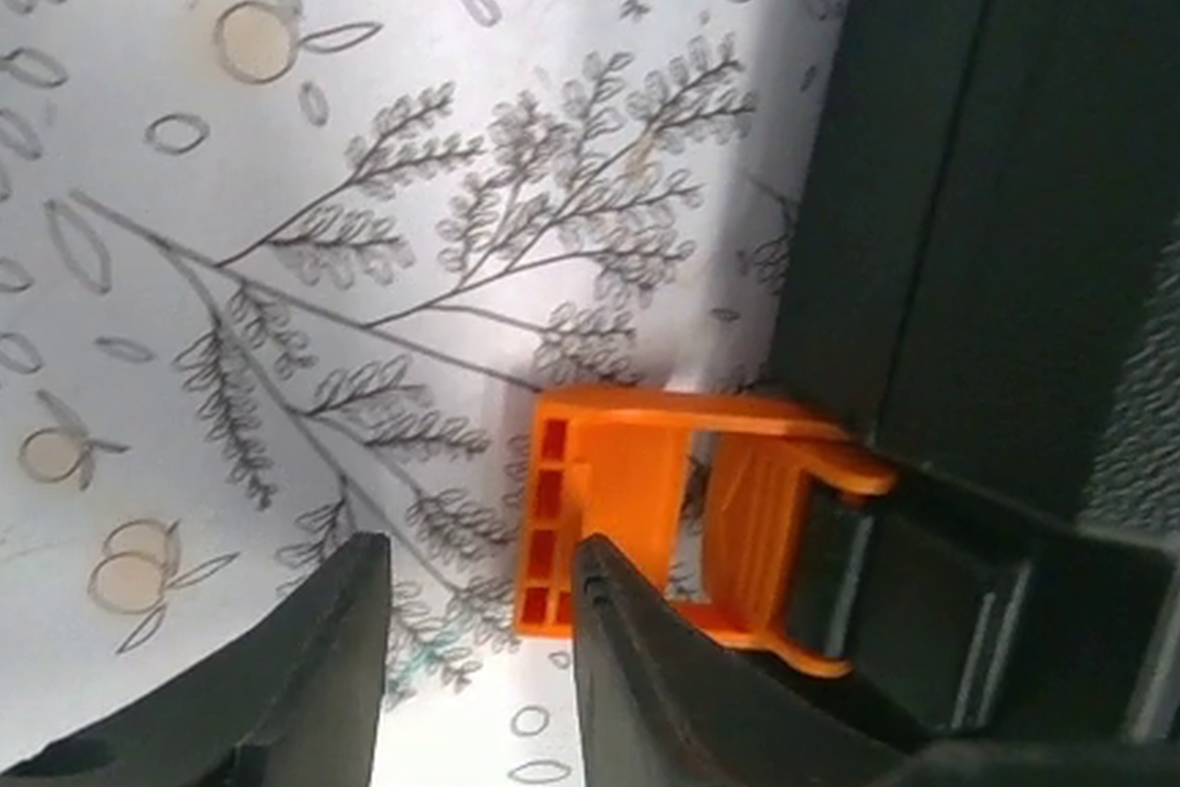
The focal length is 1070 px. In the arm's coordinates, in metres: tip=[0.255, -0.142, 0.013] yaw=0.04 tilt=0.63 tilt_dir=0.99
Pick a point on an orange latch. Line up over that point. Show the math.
Orange latch: at (607, 444)
Where the gripper would land: (458, 536)
Gap right in the picture ~ 0.022 m
Gap up in the picture ~ 0.014 m
Picture right, in the arm's axes = (cos(yaw), sin(yaw)) = (cos(0.04), sin(0.04)) = (0.999, 0.040)
Picture up, in the arm's axes = (-sin(yaw), cos(yaw)) = (-0.040, 0.999)
Move = gap right * picture right + gap up * picture up = 0.022 * (0.999, 0.040) + 0.014 * (-0.040, 0.999) = (0.021, 0.015) m
Goal = tip + move = (0.255, -0.142) + (0.021, 0.015) = (0.276, -0.127) m
Distance to move = sqrt(0.021**2 + 0.015**2) = 0.026 m
Already lined up (within 0.02 m)? 0.026 >= 0.02, so no
